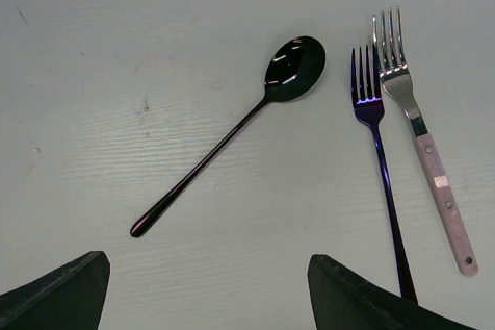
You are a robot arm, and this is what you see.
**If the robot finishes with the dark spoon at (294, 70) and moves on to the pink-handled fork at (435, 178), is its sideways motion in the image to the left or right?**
right

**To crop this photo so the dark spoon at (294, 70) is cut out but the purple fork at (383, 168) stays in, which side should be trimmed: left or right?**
left

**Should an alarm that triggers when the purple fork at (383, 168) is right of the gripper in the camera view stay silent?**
no

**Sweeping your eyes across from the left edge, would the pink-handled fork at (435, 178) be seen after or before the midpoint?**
after

